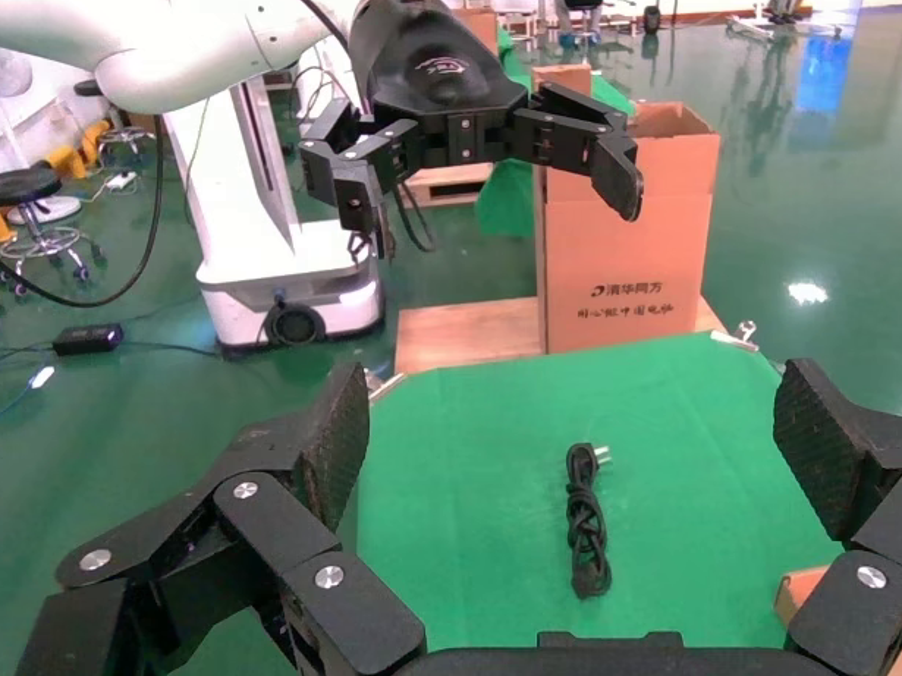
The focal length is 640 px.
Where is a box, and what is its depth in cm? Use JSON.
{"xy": [619, 276], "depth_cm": 161.8}
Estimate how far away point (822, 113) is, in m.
3.928
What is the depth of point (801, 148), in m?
3.527
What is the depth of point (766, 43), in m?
5.019
